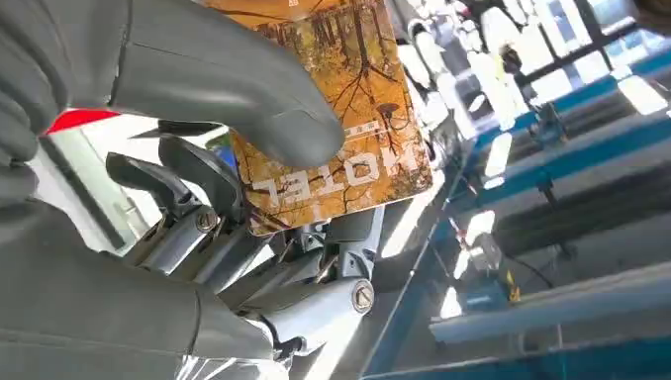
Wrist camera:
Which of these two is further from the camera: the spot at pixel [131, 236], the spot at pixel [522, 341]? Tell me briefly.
It would be the spot at pixel [131, 236].
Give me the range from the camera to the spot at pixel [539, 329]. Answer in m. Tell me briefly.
2.18m from the camera.
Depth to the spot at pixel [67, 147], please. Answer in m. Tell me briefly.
Estimated at 3.09m.
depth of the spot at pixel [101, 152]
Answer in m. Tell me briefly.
2.96m from the camera.
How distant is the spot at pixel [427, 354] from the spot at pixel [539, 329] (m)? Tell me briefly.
Roughly 0.61m in a straight line.
